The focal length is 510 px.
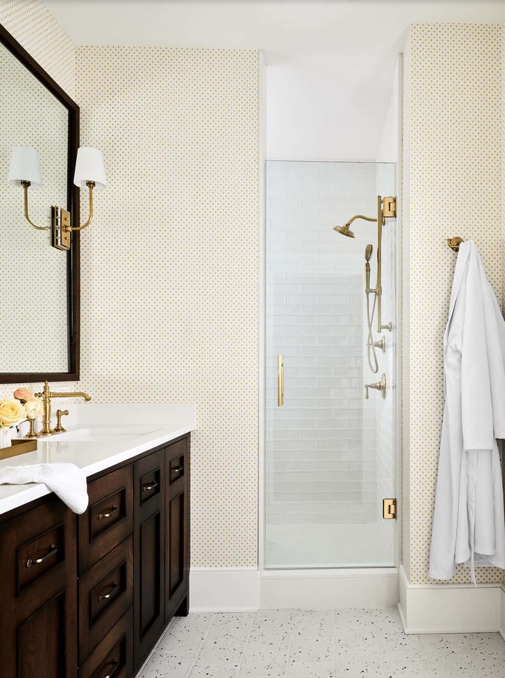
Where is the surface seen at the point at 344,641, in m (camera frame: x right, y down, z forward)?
(0.38, 1.26, 2.11)

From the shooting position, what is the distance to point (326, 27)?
2.27 metres

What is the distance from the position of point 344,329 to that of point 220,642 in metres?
1.47

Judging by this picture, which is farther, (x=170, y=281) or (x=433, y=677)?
(x=170, y=281)

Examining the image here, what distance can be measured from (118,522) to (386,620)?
1.43 metres

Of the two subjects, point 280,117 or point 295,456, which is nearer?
point 295,456

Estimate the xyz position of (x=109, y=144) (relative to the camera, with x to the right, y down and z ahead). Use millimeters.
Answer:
(-690, -943, 2453)

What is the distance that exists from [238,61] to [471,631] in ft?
9.31

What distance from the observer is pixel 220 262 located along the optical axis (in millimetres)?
2438

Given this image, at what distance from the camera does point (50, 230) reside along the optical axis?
2193 mm

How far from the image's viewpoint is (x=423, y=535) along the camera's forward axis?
7.43 ft

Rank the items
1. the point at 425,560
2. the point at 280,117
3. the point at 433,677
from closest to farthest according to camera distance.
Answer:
the point at 433,677
the point at 425,560
the point at 280,117

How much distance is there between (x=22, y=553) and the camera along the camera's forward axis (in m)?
1.06

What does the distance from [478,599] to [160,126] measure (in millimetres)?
2614

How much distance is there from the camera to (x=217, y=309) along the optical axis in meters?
2.43

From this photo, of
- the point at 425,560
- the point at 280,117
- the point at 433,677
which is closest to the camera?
the point at 433,677

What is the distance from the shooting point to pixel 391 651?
2.04 meters

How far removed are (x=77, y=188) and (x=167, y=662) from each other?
209 centimetres

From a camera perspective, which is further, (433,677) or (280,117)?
(280,117)

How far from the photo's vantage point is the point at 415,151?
90.6 inches

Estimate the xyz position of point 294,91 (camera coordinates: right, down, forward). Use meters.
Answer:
(0.23, -1.37, 2.80)

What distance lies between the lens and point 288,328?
96.5 inches

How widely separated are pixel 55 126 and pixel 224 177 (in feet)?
2.57
